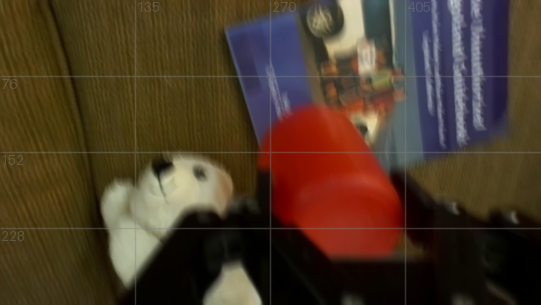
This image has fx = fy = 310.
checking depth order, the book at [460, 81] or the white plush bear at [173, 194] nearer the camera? white plush bear
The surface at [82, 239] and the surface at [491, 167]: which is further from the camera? surface at [491, 167]
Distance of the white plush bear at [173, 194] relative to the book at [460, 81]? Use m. 0.252
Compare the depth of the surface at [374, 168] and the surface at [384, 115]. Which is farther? surface at [384, 115]
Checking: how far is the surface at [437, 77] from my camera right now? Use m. 0.263
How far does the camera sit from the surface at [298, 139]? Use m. 0.175
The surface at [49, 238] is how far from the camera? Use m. 0.256
